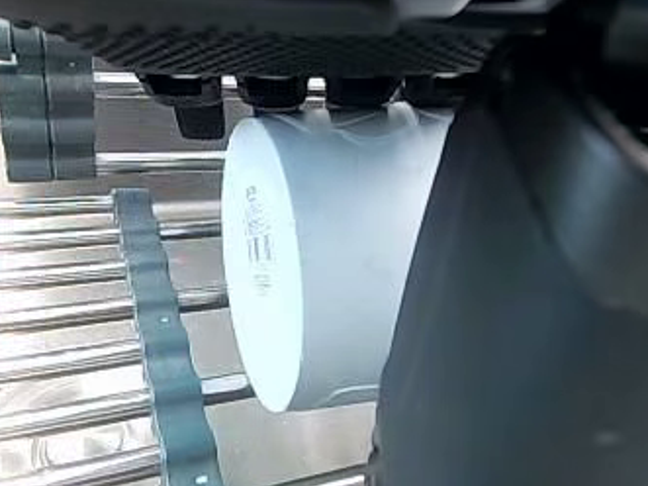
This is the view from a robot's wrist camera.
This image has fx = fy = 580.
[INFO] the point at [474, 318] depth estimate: 6 centimetres
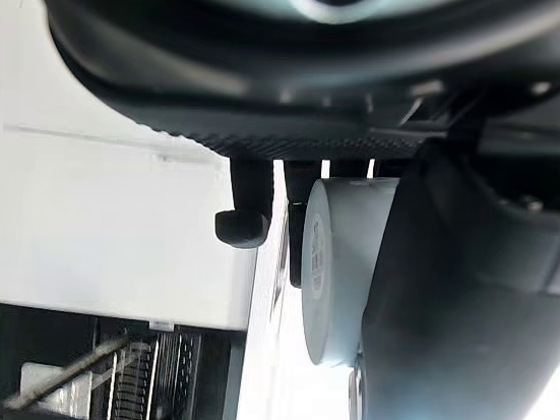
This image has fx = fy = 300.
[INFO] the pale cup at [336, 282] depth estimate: 8 centimetres
